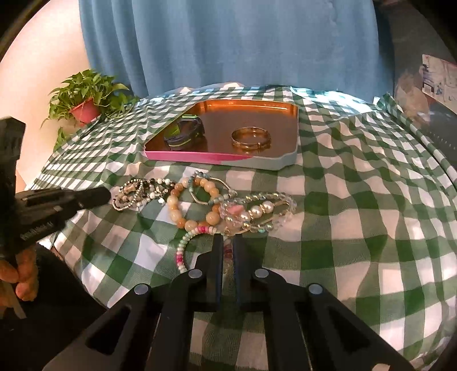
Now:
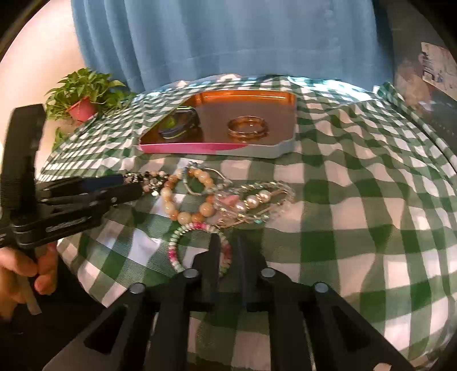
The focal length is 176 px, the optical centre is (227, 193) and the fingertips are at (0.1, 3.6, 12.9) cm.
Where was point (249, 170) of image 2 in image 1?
[253, 181]
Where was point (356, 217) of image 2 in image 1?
[353, 227]
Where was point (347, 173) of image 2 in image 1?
[346, 185]
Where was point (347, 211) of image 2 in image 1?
[345, 222]
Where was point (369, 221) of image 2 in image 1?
[365, 231]
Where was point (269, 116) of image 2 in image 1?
[271, 127]
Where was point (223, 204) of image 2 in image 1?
[228, 213]
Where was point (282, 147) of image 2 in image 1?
[284, 160]
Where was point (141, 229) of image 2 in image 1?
[148, 235]
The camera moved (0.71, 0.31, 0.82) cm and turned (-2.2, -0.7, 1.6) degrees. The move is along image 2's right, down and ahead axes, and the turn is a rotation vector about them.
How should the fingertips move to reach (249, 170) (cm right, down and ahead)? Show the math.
In image 1: (253, 181)
Lens distortion: small
Corrected for the turn = (253, 181) rotated by (2.2, 0.7, -1.6) degrees = (255, 173)
Shift in x = 255 - 249 = 6 px, too small to triangulate
Depth by eye: about 18.5 cm
Right of the camera = (x - centre x) * depth / focal length = (249 - 227) * 18.5 / 176 = 2.3 cm
Down from the camera = (y - centre y) * depth / focal length = (170 - 193) * 18.5 / 176 = -2.4 cm
Offset = (right, down, depth) - fingertips = (2.3, -2.4, 18.5) - (0.1, 3.6, 12.9) = (2.2, -6.0, 5.6) cm
Would closing now pinch that exact spot? no
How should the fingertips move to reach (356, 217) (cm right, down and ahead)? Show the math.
In image 1: (353, 227)
Lens distortion: too large to triangulate
Depth by eye: about 11.7 cm
Right of the camera: about 10.8 cm
Down from the camera: about 2.0 cm
Offset = (right, down, depth) - fingertips = (10.8, 2.0, 11.7) - (0.1, 3.6, 12.9) = (10.7, -1.6, -1.2) cm
Would closing now pinch that exact spot? no
